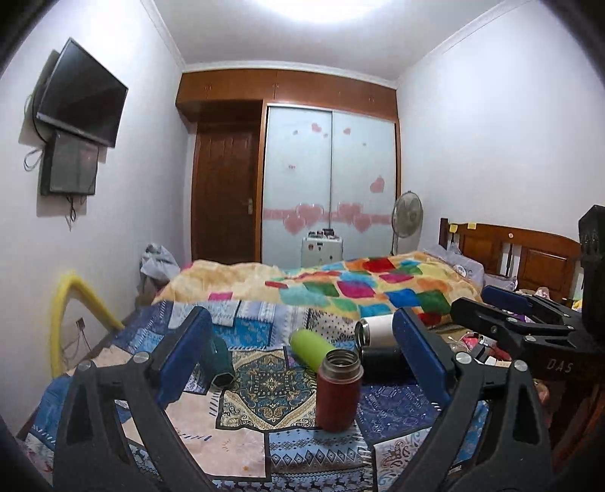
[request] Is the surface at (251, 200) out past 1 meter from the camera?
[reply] yep
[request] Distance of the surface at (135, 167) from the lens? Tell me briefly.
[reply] Maybe 1.41 meters.
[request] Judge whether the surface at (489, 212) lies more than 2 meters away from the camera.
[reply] nope
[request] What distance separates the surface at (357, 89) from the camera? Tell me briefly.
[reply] Around 2.20 meters.
